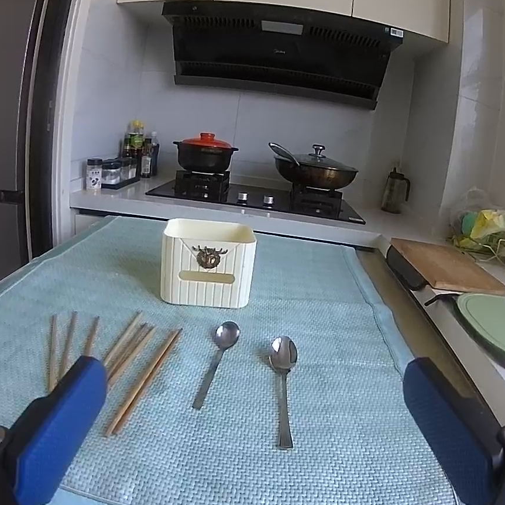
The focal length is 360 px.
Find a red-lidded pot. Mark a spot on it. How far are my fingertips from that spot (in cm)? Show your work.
Where the fingertips would meet: at (256, 350), depth ~ 12.9 cm
Red-lidded pot: at (205, 154), depth ~ 126.8 cm
Ahead = object depth - fingertip depth = 126.8 - 12.9 = 113.9 cm
Right of the fingertips ~ -17.8 cm
Down from the fingertips ~ -38.9 cm
Distance = sqrt(ahead**2 + right**2 + down**2) = sqrt(113.9**2 + (-17.8)**2 + (-38.9)**2) = 121.7 cm
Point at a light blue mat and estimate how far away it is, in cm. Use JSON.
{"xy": [318, 467], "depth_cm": 32.3}
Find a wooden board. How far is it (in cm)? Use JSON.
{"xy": [446, 265], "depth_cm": 76.4}
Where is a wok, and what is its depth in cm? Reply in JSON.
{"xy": [314, 172], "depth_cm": 120.0}
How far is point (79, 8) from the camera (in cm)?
84.0
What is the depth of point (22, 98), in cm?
94.0
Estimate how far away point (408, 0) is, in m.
0.986
